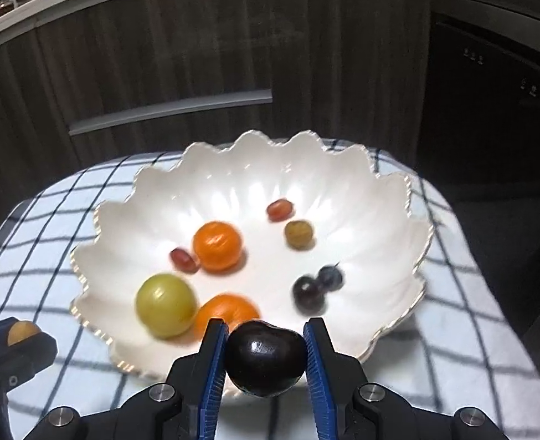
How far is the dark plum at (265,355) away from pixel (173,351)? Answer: 15.8 cm
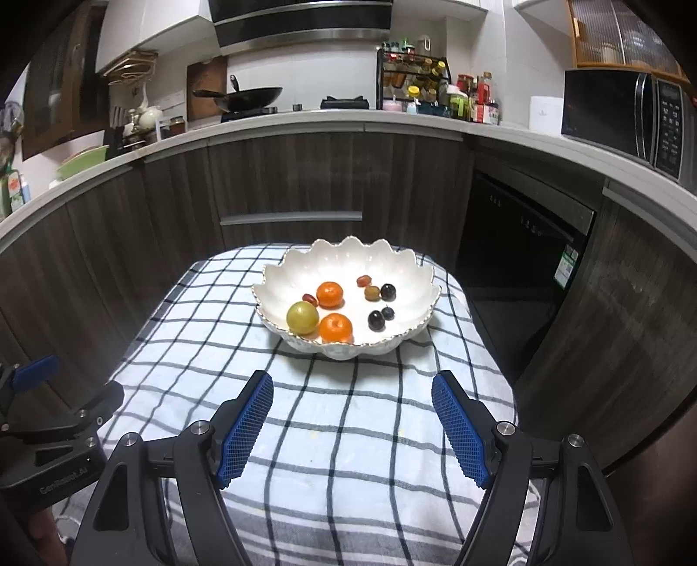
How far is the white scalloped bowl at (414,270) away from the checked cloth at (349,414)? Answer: 26.7 cm
